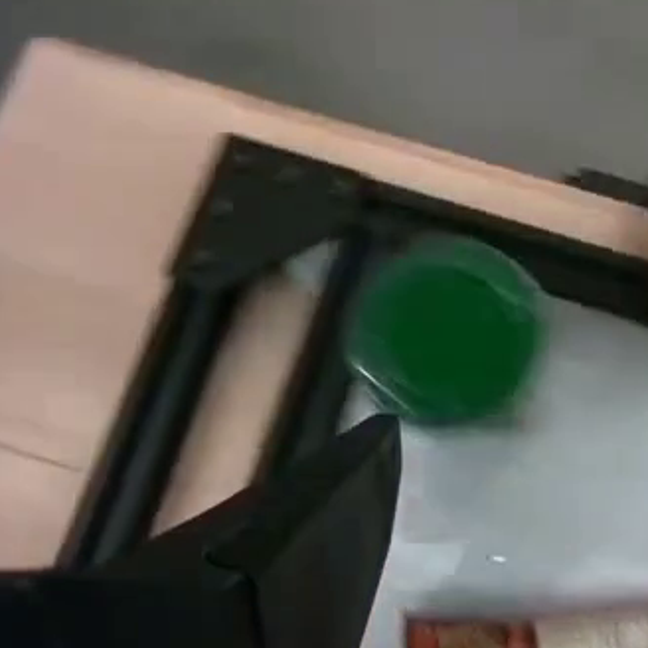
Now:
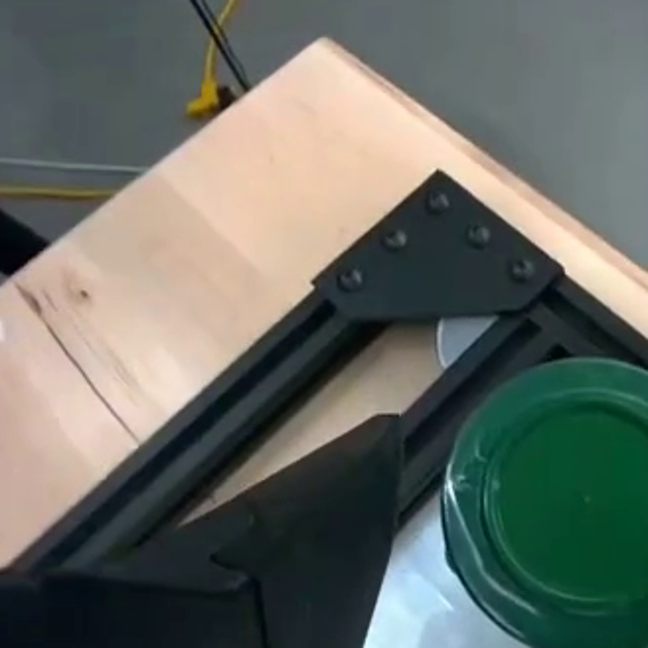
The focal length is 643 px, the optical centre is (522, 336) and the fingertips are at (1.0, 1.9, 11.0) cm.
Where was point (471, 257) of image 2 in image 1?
[289, 197]
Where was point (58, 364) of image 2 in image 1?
out of view
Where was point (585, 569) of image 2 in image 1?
[471, 371]
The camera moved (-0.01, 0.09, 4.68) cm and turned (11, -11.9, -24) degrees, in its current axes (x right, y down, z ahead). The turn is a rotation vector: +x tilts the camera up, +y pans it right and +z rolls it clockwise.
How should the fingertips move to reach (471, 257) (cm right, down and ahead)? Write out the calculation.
Same point in image 1: (289, 197)
Lens distortion: small, but the shift is too small to rely on once the turn is undone
Depth by eye ≈ 22.5 cm
Right of the camera = (x - centre x) * depth / focal length = (471 - 522) * 22.5 / 643 = -1.8 cm
Down from the camera = (y - centre y) * depth / focal length = (257 - 336) * 22.5 / 643 = -2.8 cm
From the fingertips = (right, down, depth) - fingertips = (-1.8, -2.8, 22.5) - (1.0, 1.9, 11.0) = (-2.8, -4.7, 11.5) cm
Between the fingers? no
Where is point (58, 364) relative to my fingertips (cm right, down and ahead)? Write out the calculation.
Same point in image 1: out of view, so can't triangulate
Depth by eye ≈ 24.1 cm
Right of the camera ≈ -17.6 cm
Down from the camera ≈ 1.1 cm
From the fingertips = (right, down, depth) - fingertips = (-17.6, 1.1, 24.1) - (1.0, 1.9, 11.0) = (-18.6, -0.8, 13.1) cm
Between the fingers? no
